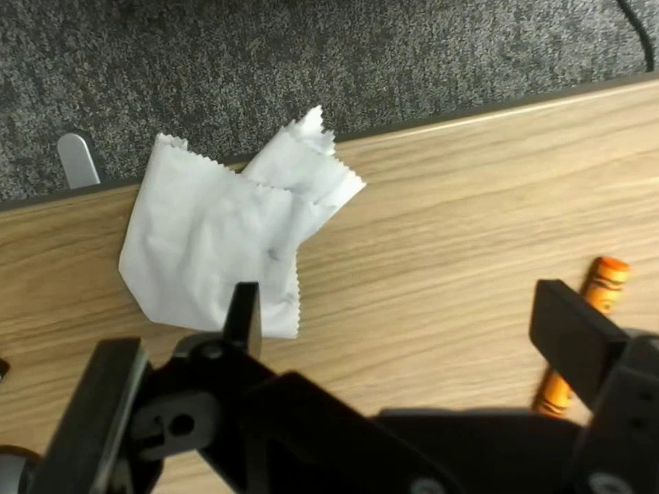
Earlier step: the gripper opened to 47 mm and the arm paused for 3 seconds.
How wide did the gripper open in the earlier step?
The gripper opened to 47 mm.
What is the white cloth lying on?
A wooden tabletop
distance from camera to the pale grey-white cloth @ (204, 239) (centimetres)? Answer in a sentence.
The pale grey-white cloth @ (204, 239) lies at roughly 26.1cm from the camera.
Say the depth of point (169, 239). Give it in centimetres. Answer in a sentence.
Point (169, 239) has a depth from the camera of 26.2cm.
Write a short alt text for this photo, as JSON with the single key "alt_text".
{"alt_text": "A black robot gripper over a wood-grain table with a crumpled white cloth and an orange crayon"}
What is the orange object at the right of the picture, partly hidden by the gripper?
A crayon
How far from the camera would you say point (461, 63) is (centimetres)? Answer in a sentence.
Point (461, 63) sits 94.3cm from the camera.
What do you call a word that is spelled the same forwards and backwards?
A word that reads the same in both directions is called a palindrome.
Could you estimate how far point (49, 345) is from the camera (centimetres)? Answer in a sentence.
Point (49, 345) lies at roughly 28.5cm from the camera.
